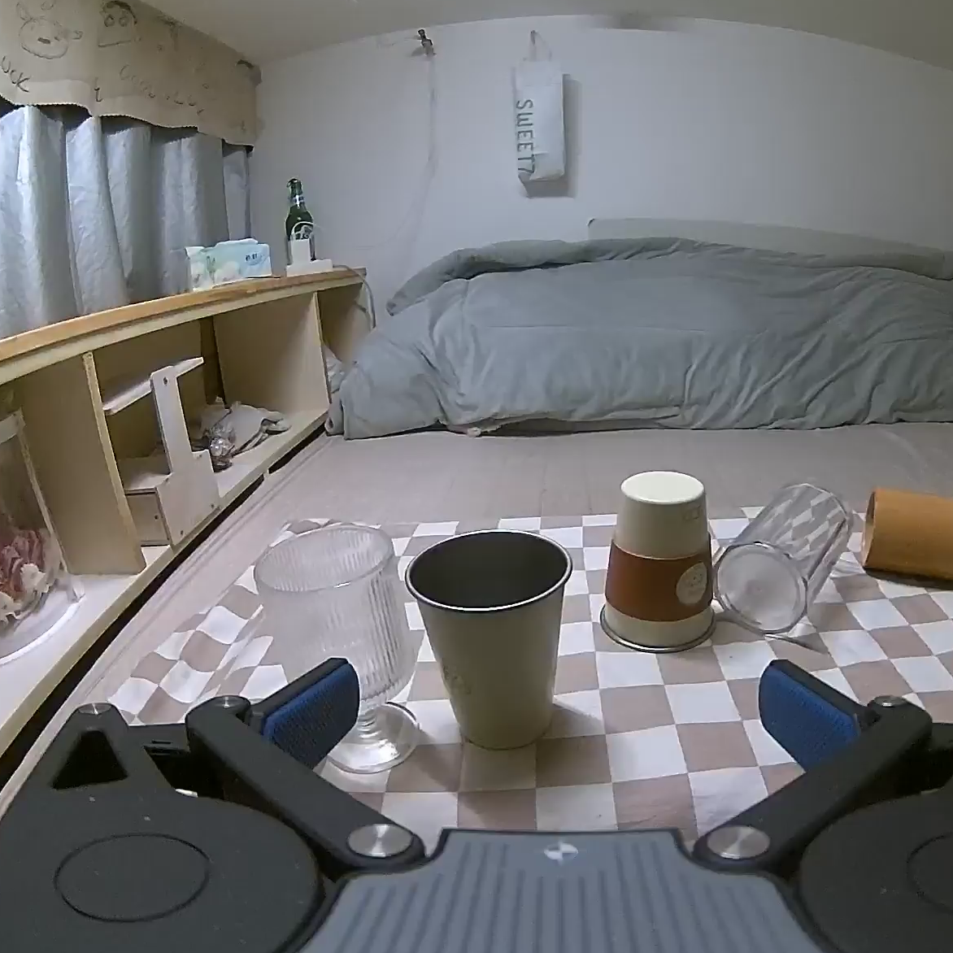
Operator: How much jaw opening does the plain steel cup seen at (467, 617) require?
A: 0.114 meters B: 0.067 meters C: 0.023 meters D: 0.039 meters
Robot: B
Operator: The plain steel cup seen at (467, 617): how long?
A: 0.118 meters B: 0.066 meters
Robot: A
Operator: Any idea how far the plain steel cup seen at (467, 617) is from the grey duvet seen at (634, 331)?
A: 1.594 meters B: 2.618 meters C: 0.971 meters
Robot: C
